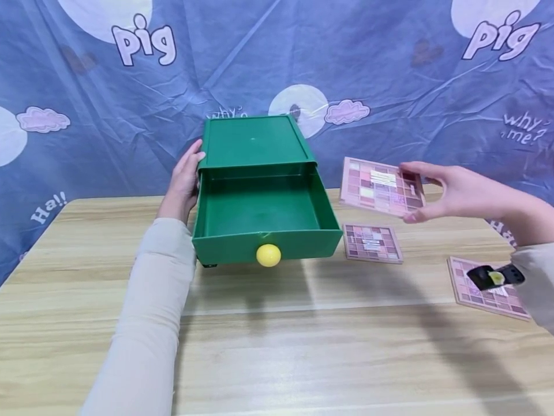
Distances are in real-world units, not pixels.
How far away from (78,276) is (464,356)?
26.11 inches

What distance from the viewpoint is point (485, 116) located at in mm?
598

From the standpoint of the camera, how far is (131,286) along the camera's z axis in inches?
11.58

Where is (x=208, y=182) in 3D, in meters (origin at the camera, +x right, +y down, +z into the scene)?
(-0.123, -0.051, 0.473)

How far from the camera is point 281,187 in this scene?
47.2 cm

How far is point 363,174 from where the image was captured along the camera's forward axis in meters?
0.390

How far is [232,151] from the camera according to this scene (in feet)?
1.470

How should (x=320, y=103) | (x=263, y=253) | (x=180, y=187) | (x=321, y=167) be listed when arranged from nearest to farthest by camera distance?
(x=263, y=253) < (x=180, y=187) < (x=320, y=103) < (x=321, y=167)

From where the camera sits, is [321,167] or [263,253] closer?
[263,253]

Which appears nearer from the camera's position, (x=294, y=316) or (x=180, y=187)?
(x=180, y=187)

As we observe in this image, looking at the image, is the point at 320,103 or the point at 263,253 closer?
the point at 263,253

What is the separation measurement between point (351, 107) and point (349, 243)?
1.037 ft

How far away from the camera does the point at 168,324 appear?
28.2cm

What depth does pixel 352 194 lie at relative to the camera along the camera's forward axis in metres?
0.355

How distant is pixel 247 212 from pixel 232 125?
214 millimetres

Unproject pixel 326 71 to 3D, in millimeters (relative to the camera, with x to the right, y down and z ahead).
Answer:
(94, -288, 520)

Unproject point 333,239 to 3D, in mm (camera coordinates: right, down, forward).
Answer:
(71, 44, 349)

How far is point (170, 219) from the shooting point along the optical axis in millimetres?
364

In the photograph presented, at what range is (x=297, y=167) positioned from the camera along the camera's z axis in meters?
0.489

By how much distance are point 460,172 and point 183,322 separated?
44.9 cm

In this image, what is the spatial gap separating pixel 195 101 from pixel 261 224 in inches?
12.42

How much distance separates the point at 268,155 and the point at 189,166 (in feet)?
0.423

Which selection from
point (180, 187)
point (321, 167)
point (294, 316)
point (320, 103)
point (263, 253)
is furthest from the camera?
point (321, 167)
